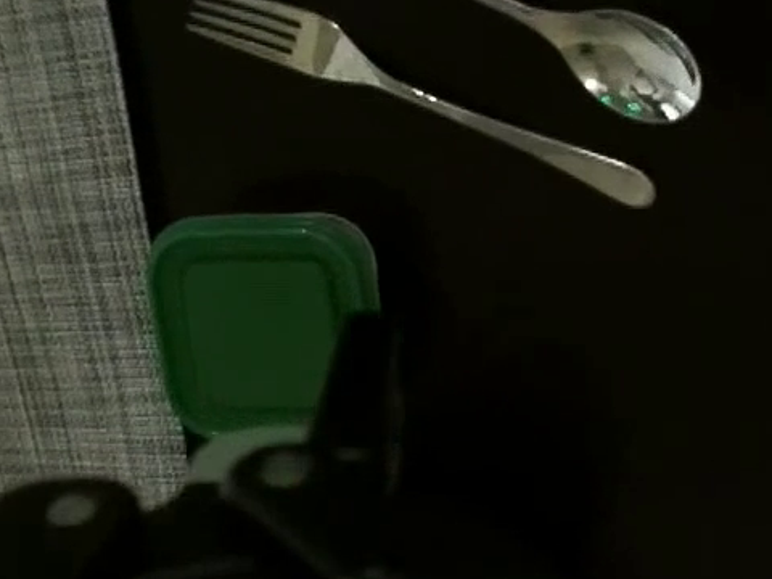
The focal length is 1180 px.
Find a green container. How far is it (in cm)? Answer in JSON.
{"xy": [264, 279], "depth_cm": 43.1}
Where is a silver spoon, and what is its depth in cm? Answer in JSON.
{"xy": [629, 57], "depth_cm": 40.4}
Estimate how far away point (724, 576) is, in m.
0.46
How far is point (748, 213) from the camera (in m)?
0.42
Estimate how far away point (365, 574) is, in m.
0.09
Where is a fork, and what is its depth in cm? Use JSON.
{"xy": [264, 29], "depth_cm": 43.8}
